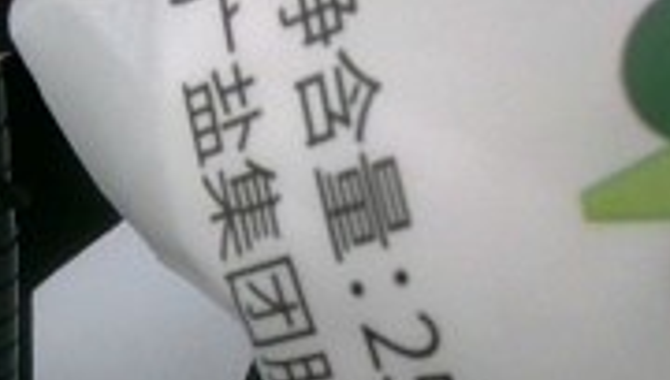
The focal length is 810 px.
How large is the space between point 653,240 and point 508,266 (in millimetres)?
10

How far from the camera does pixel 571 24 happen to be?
54 millimetres

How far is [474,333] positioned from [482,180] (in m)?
0.012

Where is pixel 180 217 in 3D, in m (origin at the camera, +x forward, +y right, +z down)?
(0.075, -0.014, 0.003)

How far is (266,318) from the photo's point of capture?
7.1cm

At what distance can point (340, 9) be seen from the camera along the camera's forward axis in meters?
0.063

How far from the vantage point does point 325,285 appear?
0.066 m

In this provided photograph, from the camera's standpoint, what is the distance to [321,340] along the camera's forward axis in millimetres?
68

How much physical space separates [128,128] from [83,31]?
0.010 m

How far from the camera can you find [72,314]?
0.424 m

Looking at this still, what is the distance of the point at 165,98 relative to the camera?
0.074 meters

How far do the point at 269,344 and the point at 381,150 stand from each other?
22 millimetres

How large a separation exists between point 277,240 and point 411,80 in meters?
0.018

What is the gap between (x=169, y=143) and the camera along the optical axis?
0.244 feet

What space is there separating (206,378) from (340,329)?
10.27 inches

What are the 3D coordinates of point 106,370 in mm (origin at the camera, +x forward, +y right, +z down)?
(362, -100, 80)

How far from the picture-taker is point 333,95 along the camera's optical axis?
63mm

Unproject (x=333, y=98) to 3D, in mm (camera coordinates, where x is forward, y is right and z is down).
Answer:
(63, 0, -7)
